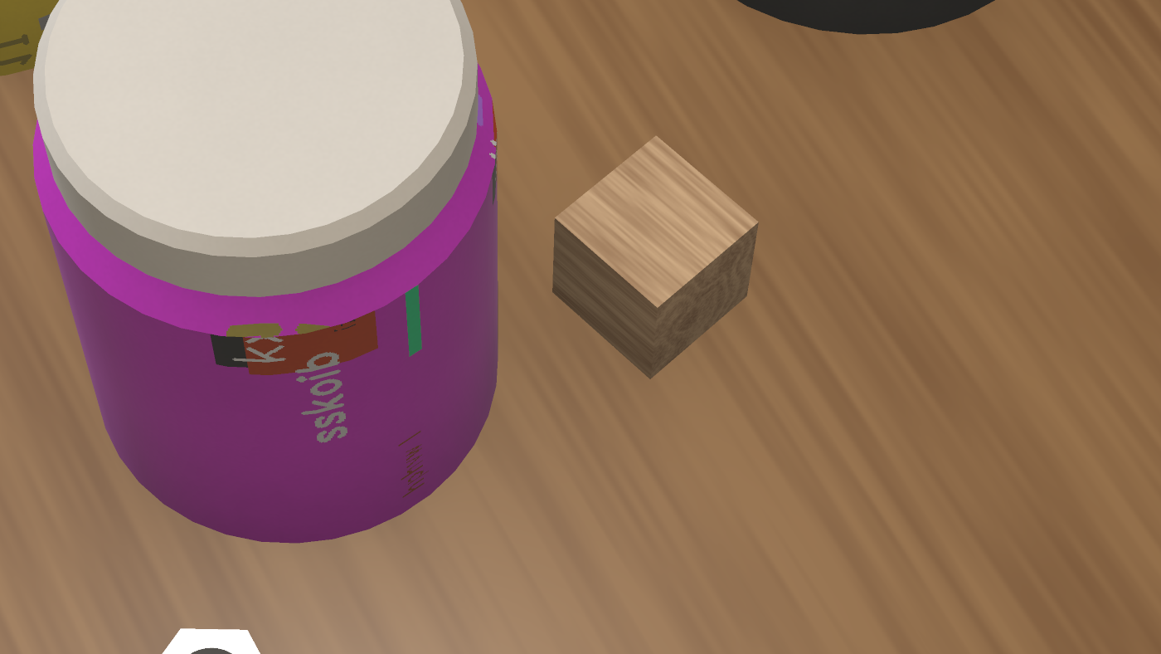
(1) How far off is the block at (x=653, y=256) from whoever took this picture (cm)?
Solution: 44.8
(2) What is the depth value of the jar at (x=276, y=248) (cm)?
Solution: 36.5
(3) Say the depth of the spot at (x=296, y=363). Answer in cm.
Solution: 38.7
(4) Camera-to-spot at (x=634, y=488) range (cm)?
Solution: 45.4
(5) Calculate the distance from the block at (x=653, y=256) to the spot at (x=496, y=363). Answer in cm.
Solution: 3.3
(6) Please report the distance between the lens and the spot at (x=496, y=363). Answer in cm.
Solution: 45.0
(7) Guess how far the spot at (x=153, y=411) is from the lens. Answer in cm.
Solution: 41.0
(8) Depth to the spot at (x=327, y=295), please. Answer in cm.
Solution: 37.9
